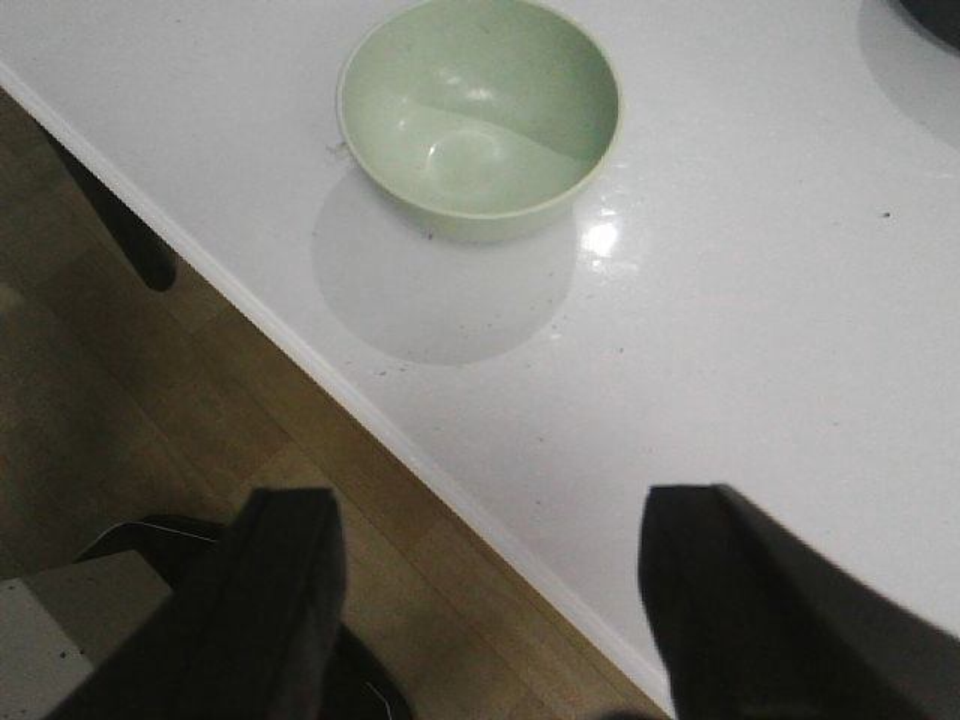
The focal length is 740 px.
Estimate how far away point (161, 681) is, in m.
0.074
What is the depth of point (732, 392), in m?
0.353
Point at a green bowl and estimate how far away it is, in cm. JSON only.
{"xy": [477, 105], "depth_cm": 41.1}
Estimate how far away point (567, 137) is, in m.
0.386
